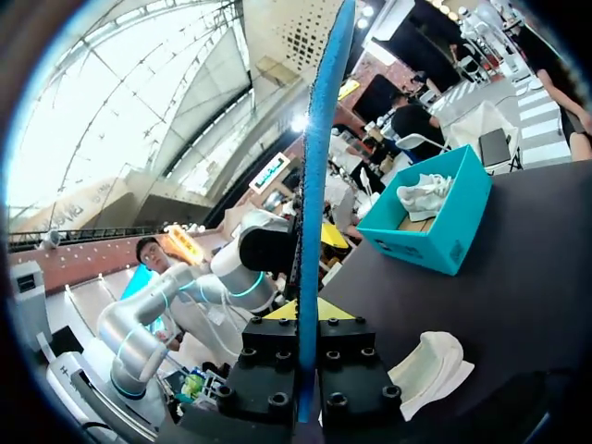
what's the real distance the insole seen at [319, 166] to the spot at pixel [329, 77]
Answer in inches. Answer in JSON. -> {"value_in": 1.3}
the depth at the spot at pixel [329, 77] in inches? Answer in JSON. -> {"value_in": 2.0}
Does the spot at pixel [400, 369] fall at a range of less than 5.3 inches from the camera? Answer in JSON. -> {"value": false}
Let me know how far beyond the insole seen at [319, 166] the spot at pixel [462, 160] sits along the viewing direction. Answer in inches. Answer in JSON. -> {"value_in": 12.8}
